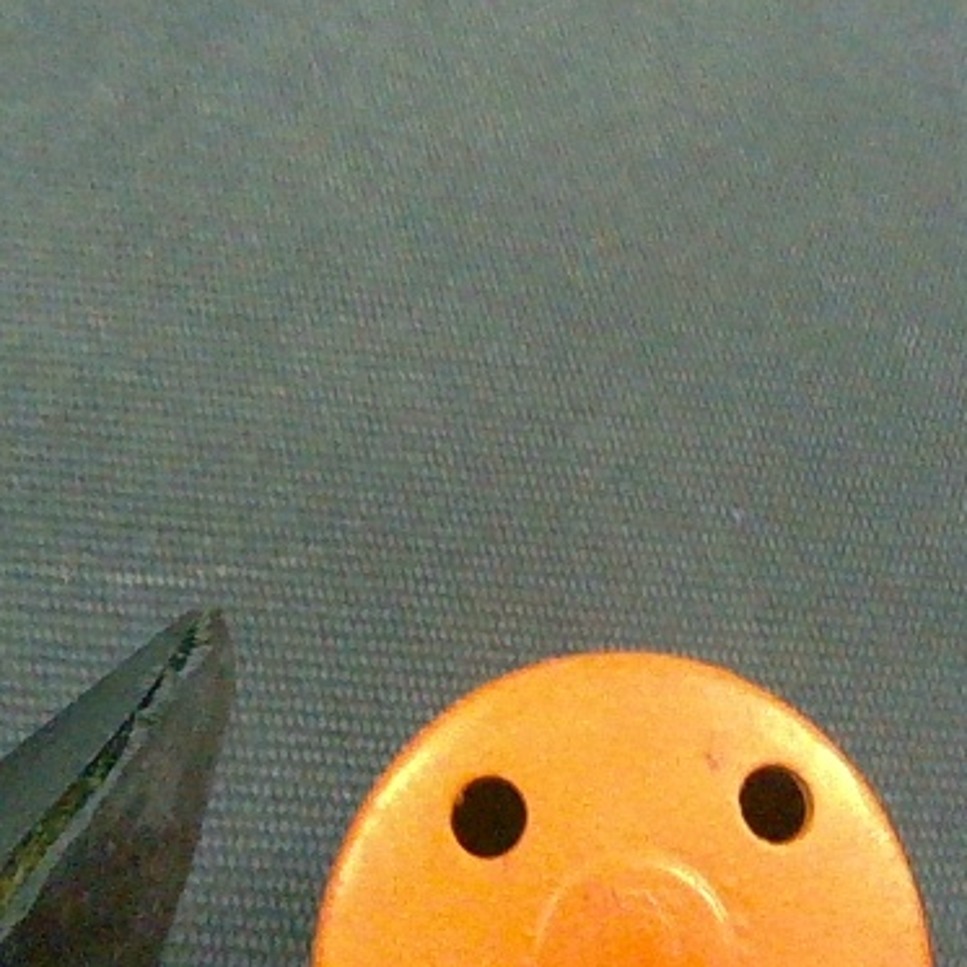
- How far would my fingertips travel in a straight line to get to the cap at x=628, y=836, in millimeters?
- About 26 mm straight-line.
